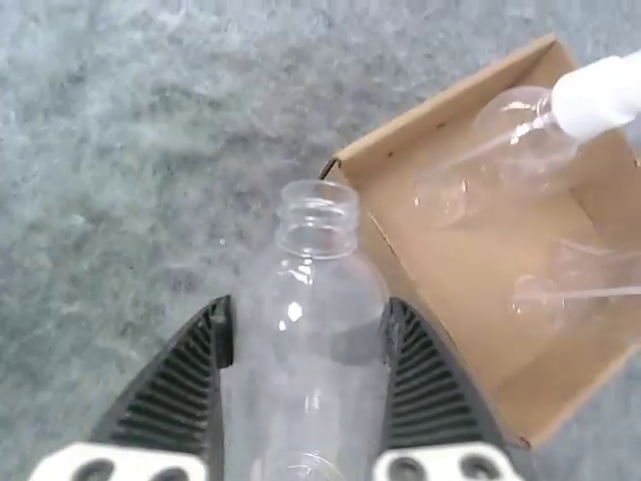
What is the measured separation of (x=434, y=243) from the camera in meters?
0.272

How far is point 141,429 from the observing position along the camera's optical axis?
8.3cm

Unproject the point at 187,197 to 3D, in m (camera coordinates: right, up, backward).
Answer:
(-0.076, 0.023, -0.241)

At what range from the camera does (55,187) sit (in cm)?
22.6

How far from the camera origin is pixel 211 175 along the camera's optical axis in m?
0.248

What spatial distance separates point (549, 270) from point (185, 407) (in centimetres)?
25.9

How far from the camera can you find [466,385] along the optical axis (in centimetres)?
9.7

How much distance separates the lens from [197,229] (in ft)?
0.780

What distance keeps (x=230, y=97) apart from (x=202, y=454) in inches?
8.84

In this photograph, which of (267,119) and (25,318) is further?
(267,119)

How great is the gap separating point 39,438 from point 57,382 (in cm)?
2.4

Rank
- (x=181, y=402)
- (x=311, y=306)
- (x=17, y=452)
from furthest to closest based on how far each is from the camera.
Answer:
(x=17, y=452) > (x=311, y=306) > (x=181, y=402)

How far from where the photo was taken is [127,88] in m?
0.250

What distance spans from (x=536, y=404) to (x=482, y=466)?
0.171m

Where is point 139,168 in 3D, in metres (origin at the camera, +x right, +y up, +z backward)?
(-0.100, 0.038, -0.239)

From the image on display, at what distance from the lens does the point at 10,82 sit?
0.771ft

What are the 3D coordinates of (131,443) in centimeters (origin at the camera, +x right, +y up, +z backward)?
(-3.5, -3.5, -7.9)

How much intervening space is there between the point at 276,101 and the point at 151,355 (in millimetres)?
159

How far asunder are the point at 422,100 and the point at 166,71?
0.530ft

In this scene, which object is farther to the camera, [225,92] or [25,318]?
[225,92]

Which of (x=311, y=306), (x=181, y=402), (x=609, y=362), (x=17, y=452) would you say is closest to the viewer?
(x=181, y=402)

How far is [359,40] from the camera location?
1.000 feet

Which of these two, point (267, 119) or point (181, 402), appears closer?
point (181, 402)
